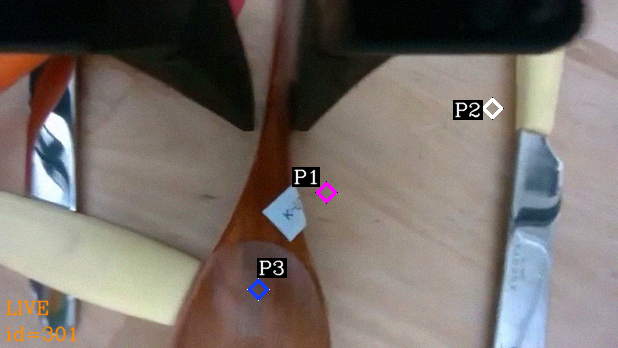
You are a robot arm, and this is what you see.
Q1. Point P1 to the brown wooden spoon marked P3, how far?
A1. Roughly 3.0cm.

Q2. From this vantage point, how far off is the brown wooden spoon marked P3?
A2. 7.9cm or so.

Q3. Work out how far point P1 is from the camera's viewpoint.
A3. I'd estimate 8.2cm.

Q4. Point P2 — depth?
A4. I'd say 8.8cm.

